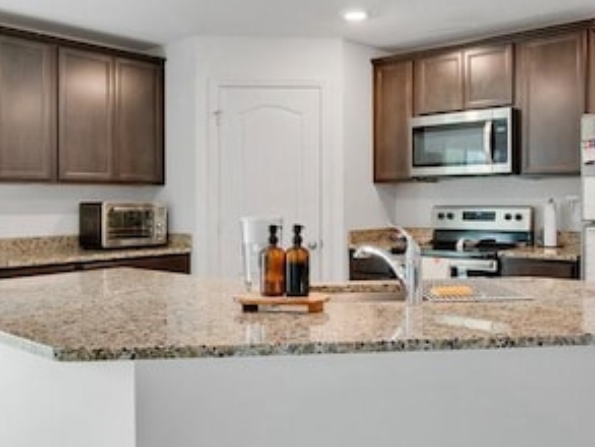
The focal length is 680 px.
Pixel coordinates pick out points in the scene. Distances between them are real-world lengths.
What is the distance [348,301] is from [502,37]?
2728 mm

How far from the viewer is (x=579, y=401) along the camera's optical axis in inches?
68.7

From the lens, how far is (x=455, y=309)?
75.9 inches

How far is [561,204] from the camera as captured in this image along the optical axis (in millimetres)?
4347

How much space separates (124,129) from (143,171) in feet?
1.03

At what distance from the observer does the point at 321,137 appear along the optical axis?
4635 millimetres

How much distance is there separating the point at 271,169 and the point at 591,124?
2.06 metres

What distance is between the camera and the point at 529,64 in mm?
4113

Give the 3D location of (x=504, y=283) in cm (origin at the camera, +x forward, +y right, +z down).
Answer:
(248, 76, 22)

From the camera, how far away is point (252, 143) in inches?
181

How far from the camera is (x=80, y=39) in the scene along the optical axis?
4.61 meters

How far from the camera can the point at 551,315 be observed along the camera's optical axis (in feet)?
5.92

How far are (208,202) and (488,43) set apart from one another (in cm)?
210

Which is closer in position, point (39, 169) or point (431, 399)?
point (431, 399)

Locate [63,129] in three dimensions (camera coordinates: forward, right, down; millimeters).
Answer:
(4365, -1465, -596)

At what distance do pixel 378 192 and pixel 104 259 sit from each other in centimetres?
197

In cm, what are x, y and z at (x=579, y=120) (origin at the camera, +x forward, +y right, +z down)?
(393, 167, -60)

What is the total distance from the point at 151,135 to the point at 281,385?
3.39 m

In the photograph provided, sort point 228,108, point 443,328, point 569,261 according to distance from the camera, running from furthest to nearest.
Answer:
point 228,108
point 569,261
point 443,328

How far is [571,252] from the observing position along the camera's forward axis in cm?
407

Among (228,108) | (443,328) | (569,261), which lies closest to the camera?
(443,328)

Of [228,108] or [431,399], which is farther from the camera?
[228,108]

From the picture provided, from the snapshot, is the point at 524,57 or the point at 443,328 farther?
the point at 524,57
